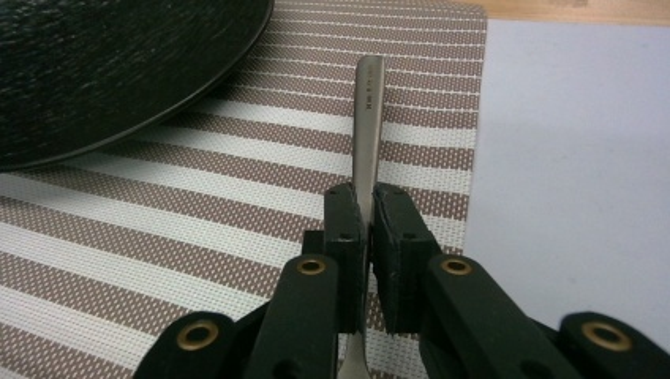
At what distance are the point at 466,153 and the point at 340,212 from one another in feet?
0.27

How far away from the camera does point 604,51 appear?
0.17 m

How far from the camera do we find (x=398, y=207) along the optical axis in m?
0.09

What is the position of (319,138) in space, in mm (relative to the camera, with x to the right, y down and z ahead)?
(-7, -23, 159)

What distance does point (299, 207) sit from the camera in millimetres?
138

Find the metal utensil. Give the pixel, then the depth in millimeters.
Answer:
[367, 119], 131 millimeters

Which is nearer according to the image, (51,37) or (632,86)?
(632,86)

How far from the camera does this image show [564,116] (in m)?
0.15

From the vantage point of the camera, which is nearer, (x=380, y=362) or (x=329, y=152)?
(x=380, y=362)

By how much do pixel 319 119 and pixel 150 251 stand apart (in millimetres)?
93

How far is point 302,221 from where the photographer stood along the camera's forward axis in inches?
5.29

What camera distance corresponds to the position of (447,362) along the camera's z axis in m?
0.06

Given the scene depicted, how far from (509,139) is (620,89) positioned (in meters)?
0.06

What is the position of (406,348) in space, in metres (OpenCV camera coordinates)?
(0.022, 0.049, 0.106)

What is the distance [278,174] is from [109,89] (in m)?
0.11

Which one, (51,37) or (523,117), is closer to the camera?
(523,117)

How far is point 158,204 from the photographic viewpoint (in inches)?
5.75

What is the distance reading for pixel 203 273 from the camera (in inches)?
4.97
